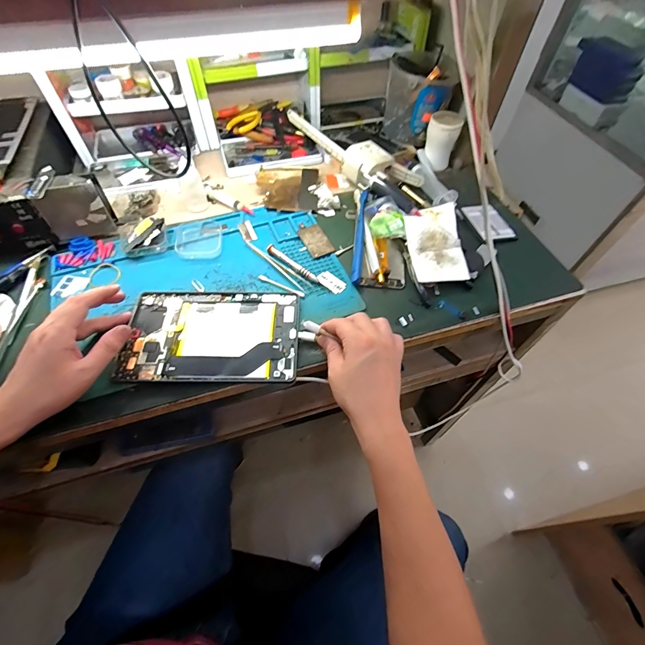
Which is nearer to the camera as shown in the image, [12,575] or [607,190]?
[12,575]

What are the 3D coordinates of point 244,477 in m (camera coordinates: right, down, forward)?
(-0.235, 0.464, 1.043)

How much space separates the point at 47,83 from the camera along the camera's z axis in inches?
15.39

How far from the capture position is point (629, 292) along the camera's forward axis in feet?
4.723

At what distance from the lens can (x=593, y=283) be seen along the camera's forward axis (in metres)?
1.359

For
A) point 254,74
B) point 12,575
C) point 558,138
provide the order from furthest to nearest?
point 558,138, point 12,575, point 254,74

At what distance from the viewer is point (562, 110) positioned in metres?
1.056

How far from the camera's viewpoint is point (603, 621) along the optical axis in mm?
819

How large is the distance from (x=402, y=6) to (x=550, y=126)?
0.832m

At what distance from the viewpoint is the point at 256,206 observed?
0.573 m

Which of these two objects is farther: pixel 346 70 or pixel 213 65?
pixel 346 70

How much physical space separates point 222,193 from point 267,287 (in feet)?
0.772

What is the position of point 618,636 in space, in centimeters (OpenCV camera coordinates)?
(67.6, 71.7, 79.3)

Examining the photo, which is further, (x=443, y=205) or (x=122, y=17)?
(x=443, y=205)

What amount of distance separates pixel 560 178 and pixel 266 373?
1279 millimetres

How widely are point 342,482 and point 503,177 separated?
4.015 feet

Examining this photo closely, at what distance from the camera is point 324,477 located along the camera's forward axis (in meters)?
1.011

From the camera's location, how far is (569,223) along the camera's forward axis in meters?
1.139

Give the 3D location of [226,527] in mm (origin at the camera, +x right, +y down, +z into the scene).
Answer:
(-157, 335, 568)

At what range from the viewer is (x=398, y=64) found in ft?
1.933

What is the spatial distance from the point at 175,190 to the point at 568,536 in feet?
4.006

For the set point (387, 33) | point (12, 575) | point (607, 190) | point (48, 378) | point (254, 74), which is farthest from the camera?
point (607, 190)

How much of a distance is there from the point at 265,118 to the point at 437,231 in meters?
0.415
